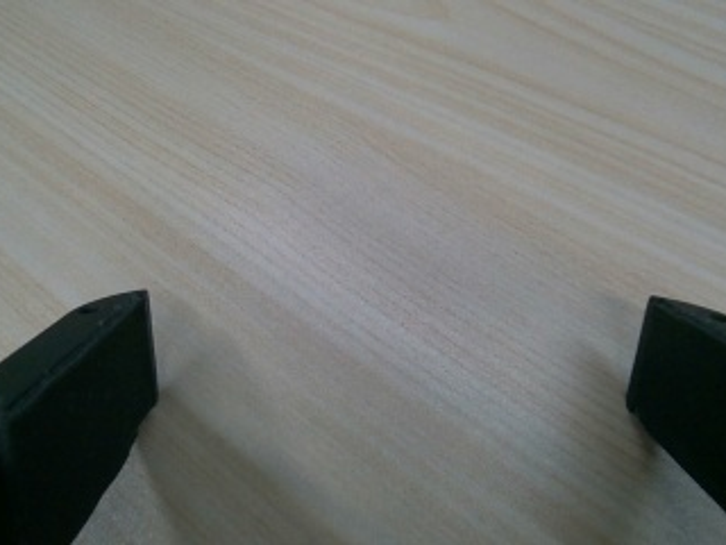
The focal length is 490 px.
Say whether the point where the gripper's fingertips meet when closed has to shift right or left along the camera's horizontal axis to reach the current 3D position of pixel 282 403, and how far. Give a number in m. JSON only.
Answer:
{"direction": "left", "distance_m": 0.020}

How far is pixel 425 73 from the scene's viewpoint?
14.0cm

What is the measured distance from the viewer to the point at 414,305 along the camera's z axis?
0.109 meters

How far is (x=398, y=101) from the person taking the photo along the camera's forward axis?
135mm

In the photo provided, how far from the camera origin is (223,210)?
4.63 inches

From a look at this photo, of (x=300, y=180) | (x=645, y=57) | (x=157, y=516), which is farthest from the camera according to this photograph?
(x=645, y=57)

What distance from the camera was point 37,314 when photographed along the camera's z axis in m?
0.104

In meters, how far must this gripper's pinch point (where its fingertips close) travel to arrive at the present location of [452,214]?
0.028

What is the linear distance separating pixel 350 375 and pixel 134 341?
0.044 metres

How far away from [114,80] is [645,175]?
144mm

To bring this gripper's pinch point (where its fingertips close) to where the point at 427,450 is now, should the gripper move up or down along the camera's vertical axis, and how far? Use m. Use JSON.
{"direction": "down", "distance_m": 0.028}

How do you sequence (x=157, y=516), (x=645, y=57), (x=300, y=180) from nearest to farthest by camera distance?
(x=157, y=516), (x=300, y=180), (x=645, y=57)

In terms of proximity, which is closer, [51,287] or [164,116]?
[51,287]

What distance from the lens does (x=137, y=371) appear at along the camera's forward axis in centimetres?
7.6

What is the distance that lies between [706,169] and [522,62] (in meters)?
0.056

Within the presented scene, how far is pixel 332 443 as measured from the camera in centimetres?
9.5

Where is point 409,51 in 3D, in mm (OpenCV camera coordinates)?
(13, -64, 144)

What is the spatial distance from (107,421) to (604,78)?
148mm

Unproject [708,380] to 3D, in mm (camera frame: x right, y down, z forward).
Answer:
(48, 15, 69)

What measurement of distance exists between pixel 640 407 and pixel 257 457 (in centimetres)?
7.4

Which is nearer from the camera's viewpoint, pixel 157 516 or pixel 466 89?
pixel 157 516

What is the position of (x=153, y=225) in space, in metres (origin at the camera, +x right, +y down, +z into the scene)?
(-0.050, -0.011, 0.115)

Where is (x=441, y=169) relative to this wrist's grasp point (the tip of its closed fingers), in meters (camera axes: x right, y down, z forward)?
(0.016, -0.032, 0.013)

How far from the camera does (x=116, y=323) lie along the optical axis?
6.9 centimetres

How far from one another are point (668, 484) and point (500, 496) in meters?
0.032

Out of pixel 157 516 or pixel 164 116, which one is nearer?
pixel 157 516

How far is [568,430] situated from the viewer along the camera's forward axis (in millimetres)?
98
